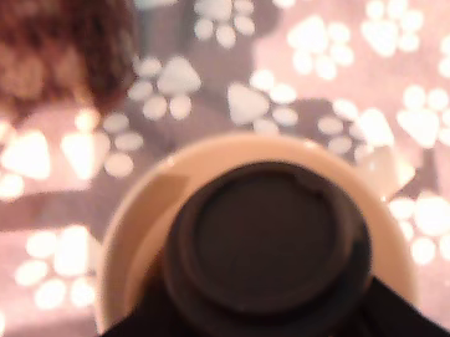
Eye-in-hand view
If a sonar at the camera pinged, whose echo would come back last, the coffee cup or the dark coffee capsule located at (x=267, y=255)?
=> the coffee cup
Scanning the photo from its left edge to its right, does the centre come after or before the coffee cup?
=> after
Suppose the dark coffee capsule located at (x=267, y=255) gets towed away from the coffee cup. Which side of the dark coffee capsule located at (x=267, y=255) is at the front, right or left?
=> right
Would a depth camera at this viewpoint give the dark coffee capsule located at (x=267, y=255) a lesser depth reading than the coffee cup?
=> yes
